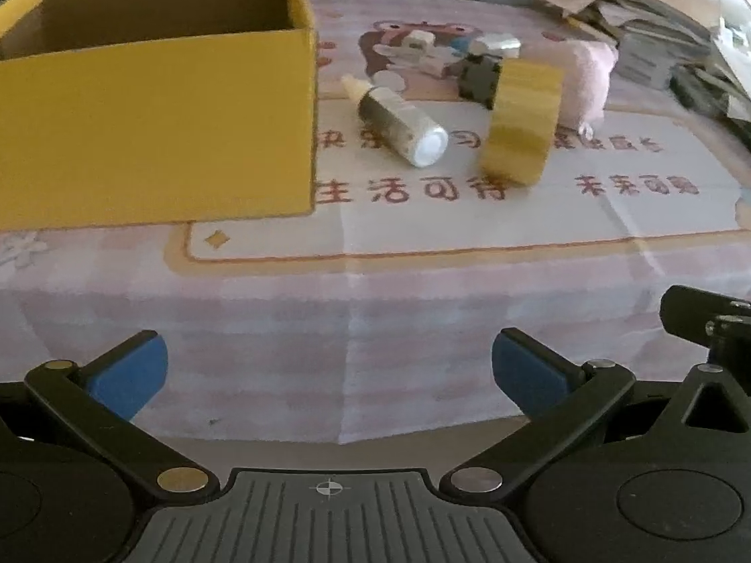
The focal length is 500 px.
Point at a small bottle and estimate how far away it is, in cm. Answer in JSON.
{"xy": [403, 126], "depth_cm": 34.8}
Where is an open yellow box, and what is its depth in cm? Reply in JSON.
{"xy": [115, 126], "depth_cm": 26.1}
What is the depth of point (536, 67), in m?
0.31
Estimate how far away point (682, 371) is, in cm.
35.3
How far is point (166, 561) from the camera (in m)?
0.04
